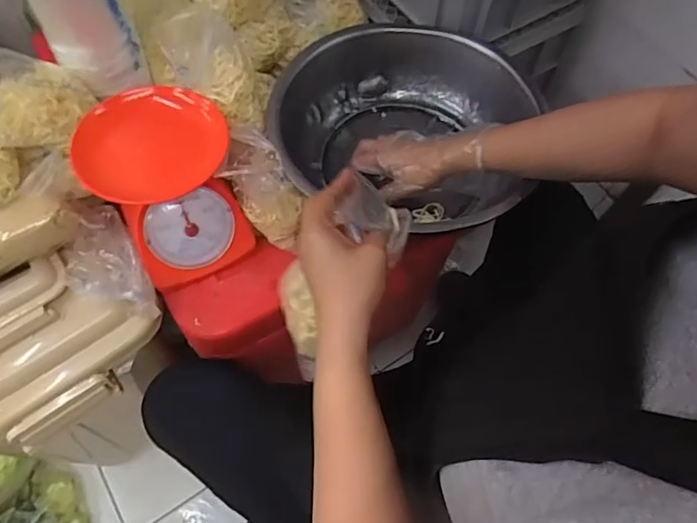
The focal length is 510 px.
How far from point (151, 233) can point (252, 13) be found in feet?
1.134

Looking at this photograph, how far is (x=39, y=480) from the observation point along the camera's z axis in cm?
104.2

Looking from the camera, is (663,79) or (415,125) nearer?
(415,125)

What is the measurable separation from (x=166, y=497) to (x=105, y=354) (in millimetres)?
600

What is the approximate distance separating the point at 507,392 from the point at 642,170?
1.222 feet

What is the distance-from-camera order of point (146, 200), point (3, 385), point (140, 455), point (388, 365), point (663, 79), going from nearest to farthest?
1. point (146, 200)
2. point (3, 385)
3. point (663, 79)
4. point (140, 455)
5. point (388, 365)

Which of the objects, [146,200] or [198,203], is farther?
[198,203]

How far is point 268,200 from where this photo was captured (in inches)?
23.85

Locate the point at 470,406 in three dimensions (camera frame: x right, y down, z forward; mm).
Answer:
(178, 211, 740)

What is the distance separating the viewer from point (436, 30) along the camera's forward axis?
0.737 meters

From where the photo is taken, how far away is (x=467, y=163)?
1.978ft

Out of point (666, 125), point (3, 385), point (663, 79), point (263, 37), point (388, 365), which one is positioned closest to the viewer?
point (666, 125)

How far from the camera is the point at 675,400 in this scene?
220 millimetres

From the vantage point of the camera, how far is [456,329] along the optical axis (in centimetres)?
78.2

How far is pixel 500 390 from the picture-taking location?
74.3 centimetres

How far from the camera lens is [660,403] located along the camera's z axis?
0.223 metres

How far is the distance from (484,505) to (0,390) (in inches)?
22.27

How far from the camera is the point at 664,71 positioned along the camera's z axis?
95.6cm

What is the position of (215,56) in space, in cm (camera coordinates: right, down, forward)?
(-16.1, -24.7, 61.2)

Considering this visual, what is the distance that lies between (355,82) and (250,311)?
0.383 m

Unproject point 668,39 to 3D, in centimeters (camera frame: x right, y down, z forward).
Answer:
(57.8, -40.1, 91.9)

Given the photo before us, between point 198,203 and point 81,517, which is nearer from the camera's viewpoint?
point 198,203

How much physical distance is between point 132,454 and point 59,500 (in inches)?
6.08
